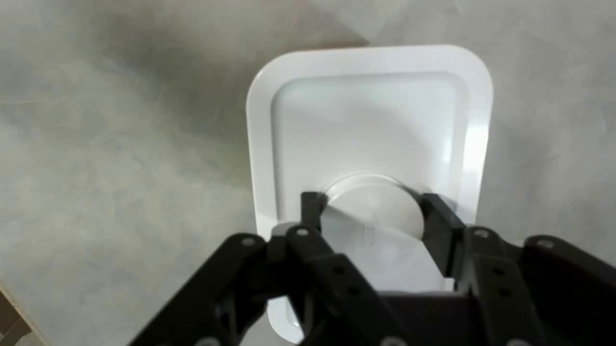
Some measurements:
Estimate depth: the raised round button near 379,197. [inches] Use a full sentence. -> From the viewpoint of this photo, the raised round button near 379,197 is 6.5 in away.
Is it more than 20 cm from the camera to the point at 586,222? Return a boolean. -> true
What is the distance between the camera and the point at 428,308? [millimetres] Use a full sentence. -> In camera coordinates, the point at 428,308 has a depth of 91 mm.
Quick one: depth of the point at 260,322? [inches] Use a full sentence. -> Measured from the camera, the point at 260,322 is 16.1 in away.
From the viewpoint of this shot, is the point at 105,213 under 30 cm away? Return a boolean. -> false
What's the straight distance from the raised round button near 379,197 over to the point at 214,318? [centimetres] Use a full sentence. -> The real-world distance between the raised round button near 379,197 and the point at 214,318 is approximately 10.1 cm.
